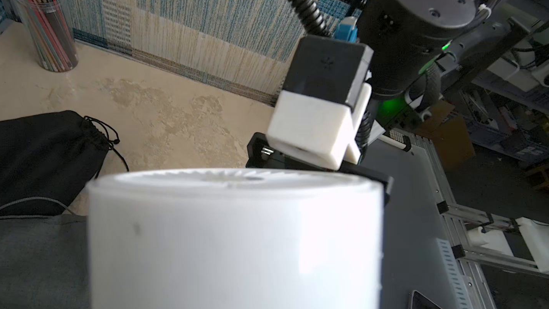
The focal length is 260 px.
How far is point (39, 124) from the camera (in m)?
0.43
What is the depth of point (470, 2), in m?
0.15
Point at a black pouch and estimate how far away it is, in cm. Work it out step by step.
Position in the image: (37, 155)
Edges: (13, 119), (25, 197)
Span in pixels = √((25 - 13)² + (197 - 119)²) = 79 px
Physical span ≈ 12.2 cm
Distance from the camera = focal length × physical span / span in pixels = 260 × 12.2 / 79 = 40.2 cm
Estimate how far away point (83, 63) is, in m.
0.62
